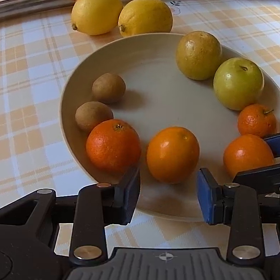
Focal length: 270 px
How much jaw opening does the orange seen at (172, 154) require?
[A] 1.3 inches [B] 3.5 inches [C] 2.2 inches
Answer: [A]
Width across the green-yellow round fruit seen at (238, 84), please.
[A] 1.1 inches [B] 1.7 inches
Answer: [B]
closer to camera: the green-yellow round fruit seen at (238, 84) or the orange seen at (172, 154)?
[A] the orange [B] the green-yellow round fruit
Answer: [A]
